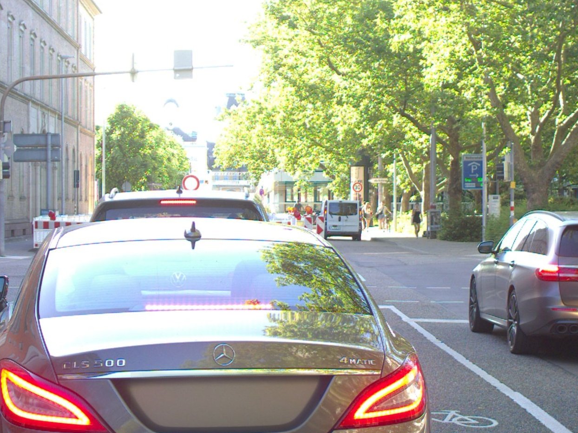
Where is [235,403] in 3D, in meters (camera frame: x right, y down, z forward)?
(-0.19, 0.66, 5.70)

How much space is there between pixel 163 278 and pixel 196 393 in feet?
1.41

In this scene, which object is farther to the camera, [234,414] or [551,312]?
[551,312]

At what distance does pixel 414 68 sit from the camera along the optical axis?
65.6m

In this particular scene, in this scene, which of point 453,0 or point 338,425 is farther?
point 453,0

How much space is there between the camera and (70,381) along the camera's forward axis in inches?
225

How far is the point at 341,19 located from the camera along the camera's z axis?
7082 centimetres

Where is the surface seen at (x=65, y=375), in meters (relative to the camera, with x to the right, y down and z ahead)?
(-0.78, 0.55, 5.56)

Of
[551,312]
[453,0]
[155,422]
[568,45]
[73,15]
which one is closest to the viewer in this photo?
[155,422]

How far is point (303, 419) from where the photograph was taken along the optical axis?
227 inches

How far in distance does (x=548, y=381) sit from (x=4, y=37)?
44.9 metres

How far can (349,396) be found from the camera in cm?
576

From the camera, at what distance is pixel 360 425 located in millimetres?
5793

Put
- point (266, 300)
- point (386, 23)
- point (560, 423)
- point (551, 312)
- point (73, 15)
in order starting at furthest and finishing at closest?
point (73, 15)
point (386, 23)
point (551, 312)
point (560, 423)
point (266, 300)

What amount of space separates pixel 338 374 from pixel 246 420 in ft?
1.23

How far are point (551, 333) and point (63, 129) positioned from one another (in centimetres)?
5909

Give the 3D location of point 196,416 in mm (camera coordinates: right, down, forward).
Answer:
(-334, 718, 5722)

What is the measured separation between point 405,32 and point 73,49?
19450 millimetres

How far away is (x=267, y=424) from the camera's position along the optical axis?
5.79m

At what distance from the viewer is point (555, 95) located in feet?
175

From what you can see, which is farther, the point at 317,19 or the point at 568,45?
the point at 317,19

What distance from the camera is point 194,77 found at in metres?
47.9

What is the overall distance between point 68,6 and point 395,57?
1832 centimetres
